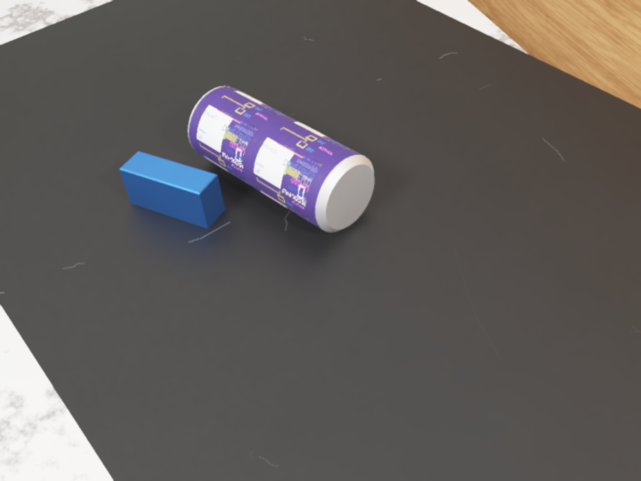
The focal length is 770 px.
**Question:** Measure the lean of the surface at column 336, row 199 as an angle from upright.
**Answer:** 0°

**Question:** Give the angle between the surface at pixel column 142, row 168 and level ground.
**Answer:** 0°

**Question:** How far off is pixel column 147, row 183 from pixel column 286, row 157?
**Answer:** 10 cm

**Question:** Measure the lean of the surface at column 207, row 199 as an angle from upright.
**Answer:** 0°

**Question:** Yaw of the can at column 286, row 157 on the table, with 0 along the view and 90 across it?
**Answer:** 41°

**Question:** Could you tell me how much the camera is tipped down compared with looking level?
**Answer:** 44°

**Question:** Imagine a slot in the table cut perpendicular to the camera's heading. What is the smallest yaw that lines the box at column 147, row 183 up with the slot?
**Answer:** 28°

